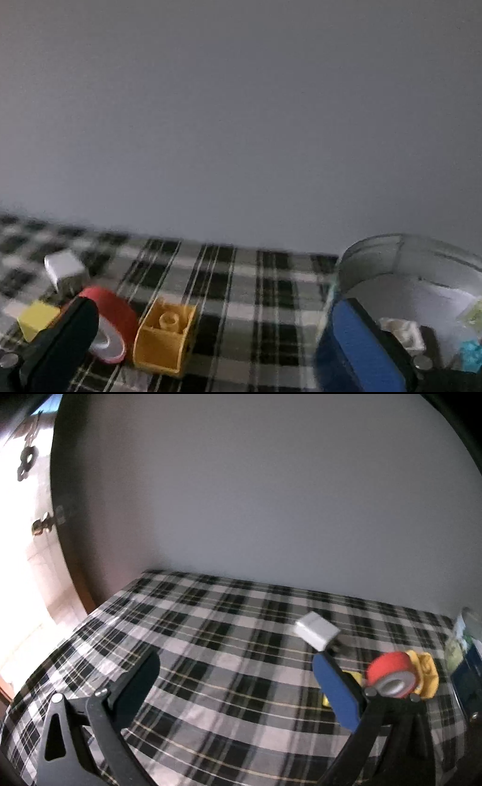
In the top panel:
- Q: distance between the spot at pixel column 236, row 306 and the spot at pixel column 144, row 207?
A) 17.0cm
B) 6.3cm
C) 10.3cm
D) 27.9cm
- A
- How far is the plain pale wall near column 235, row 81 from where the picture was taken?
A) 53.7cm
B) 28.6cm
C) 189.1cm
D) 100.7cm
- B
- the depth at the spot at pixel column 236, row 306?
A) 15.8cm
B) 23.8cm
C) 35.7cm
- B
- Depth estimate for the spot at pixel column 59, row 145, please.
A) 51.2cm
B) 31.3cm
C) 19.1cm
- B
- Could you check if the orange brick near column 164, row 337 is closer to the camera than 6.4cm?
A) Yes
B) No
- B
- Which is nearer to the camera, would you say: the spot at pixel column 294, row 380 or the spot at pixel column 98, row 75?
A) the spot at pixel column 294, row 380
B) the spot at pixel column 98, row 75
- A
